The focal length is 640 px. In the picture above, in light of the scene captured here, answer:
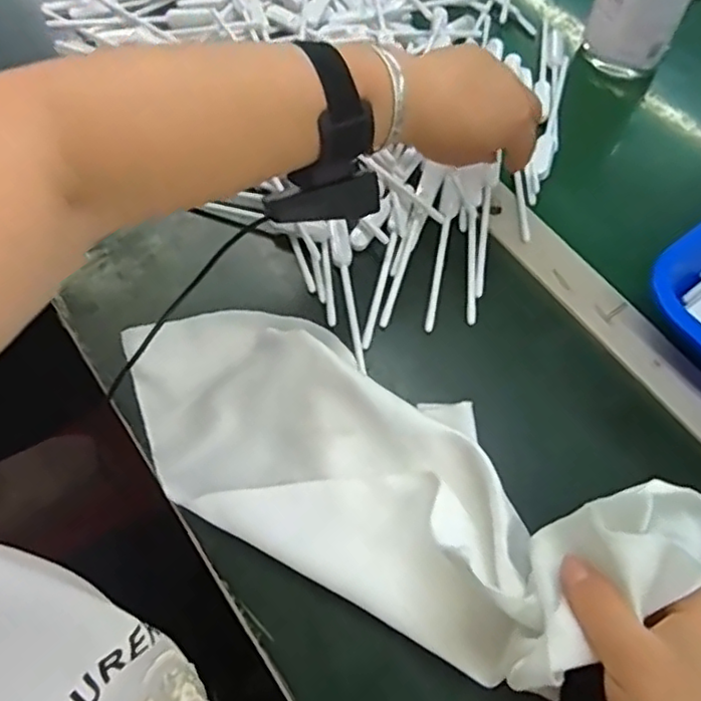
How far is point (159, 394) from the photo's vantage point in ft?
1.37

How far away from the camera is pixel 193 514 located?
0.37 meters

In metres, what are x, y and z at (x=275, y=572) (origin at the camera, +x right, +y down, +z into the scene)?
(-0.043, 0.127, 0.362)

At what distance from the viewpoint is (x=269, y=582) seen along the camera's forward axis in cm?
36.1

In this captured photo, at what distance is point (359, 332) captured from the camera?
44.2cm

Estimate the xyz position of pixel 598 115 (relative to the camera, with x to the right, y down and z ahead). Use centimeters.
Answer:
(24.9, -23.6, 64.3)

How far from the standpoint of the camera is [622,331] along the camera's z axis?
44.9 cm

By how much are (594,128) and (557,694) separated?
53.2cm

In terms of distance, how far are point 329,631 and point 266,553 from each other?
0.05m

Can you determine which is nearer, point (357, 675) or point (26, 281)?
point (26, 281)

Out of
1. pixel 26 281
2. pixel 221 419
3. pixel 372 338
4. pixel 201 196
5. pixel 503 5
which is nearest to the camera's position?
pixel 26 281

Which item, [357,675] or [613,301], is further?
[613,301]

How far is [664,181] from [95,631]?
2.042 ft

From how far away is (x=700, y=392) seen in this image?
427 millimetres

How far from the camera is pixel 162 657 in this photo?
0.30 metres

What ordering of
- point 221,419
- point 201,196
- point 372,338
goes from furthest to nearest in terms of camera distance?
point 372,338
point 221,419
point 201,196

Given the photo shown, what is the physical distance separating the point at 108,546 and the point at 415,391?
34.5 cm

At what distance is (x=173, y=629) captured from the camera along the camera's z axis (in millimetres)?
595

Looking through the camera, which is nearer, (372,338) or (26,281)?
(26,281)

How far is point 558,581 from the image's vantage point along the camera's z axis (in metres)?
0.31

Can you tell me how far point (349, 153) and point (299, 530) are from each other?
0.717 ft

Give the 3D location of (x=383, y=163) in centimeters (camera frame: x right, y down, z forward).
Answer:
(2.4, -13.8, 47.1)

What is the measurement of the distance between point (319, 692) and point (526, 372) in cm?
23.7
